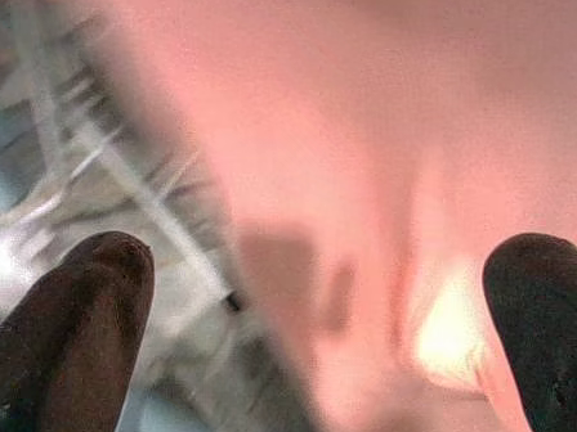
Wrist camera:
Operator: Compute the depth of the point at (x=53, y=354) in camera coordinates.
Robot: 63 mm
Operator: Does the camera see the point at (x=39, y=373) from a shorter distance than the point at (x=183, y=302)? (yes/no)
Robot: yes
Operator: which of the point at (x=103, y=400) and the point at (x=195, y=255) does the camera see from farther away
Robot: the point at (x=195, y=255)
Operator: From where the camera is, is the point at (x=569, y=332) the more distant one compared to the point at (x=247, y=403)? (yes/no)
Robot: no
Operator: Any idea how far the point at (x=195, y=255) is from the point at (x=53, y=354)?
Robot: 883 mm
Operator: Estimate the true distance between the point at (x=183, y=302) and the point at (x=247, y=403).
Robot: 226 mm
